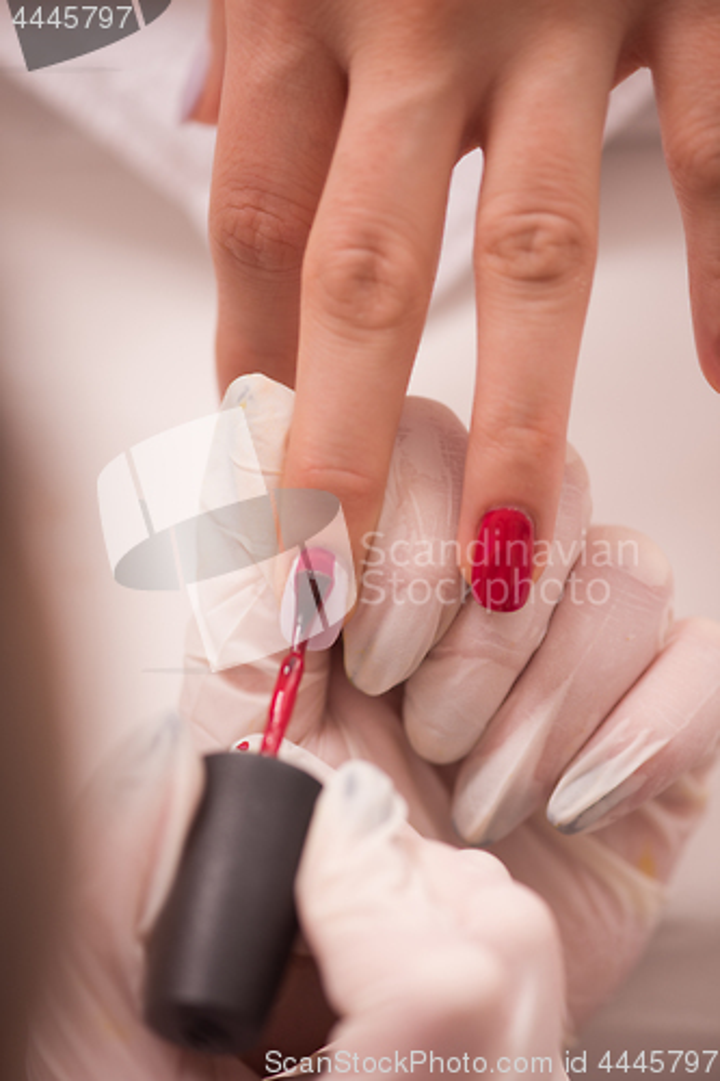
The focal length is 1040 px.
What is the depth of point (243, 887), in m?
0.115
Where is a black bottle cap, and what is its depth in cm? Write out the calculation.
Position in the image: (230, 906)
Endpoints: (195, 1049), (269, 757)
Apparent size = sqrt((269 - 195)^2 + (1049 - 757)^2) = 301 px
Real size: about 3.3 cm
Distance from the camera = focal length * real size / apparent size = 1040 * 3.3 / 301 = 11.4 cm
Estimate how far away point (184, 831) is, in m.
0.118
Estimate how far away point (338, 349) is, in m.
0.162
